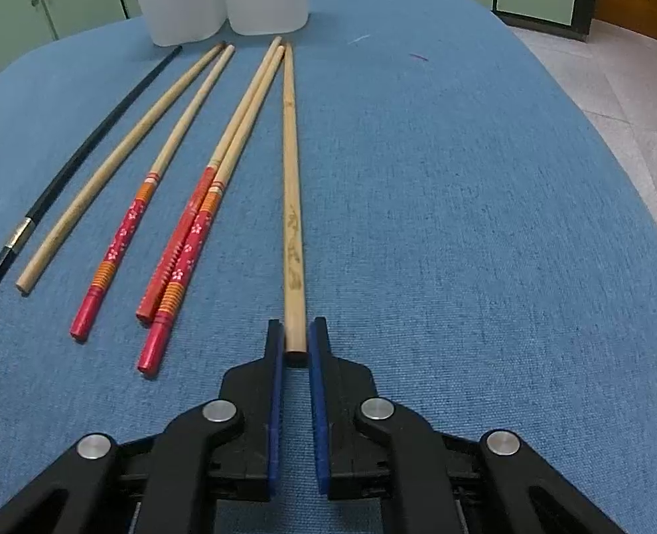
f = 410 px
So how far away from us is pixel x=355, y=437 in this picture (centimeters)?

7.4 centimeters

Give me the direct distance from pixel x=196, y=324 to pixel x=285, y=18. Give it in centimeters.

25.9 centimeters

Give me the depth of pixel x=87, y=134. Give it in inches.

8.7 inches

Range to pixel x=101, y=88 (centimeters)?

26.0 centimeters

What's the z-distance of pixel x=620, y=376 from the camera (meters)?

0.111 meters

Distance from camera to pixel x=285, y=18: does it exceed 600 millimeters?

No

